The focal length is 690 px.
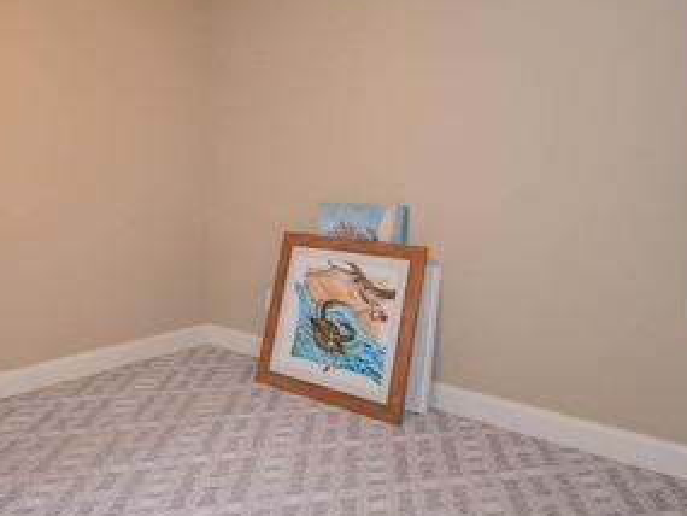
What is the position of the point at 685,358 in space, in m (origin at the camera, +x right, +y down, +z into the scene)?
(1.28, 0.36, 3.20)

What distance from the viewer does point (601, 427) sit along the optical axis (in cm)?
337

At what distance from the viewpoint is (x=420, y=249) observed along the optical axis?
3630 mm

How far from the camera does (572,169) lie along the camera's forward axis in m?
3.32

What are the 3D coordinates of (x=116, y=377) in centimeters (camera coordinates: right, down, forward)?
(-127, 67, 378)

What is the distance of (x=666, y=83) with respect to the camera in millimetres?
3087

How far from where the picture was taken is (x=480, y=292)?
360cm

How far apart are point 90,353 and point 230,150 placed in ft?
4.99

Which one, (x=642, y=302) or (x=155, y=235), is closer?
(x=642, y=302)

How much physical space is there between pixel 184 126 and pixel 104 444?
2092 mm

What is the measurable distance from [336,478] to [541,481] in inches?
31.0

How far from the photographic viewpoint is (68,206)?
356cm

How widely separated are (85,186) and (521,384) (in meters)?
2.39

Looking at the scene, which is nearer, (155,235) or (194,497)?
(194,497)

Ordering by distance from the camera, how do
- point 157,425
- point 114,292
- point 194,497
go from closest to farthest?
point 194,497 → point 157,425 → point 114,292

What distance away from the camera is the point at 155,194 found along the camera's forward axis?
409 cm

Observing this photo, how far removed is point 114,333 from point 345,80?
196 cm

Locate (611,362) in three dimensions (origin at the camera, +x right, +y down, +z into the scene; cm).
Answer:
(106, 41, 334)

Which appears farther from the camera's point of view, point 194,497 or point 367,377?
point 367,377

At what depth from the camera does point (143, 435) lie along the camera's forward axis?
3069 millimetres

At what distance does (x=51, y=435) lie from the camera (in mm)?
2960

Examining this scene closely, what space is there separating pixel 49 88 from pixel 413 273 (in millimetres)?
2095

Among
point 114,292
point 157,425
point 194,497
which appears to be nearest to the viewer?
point 194,497
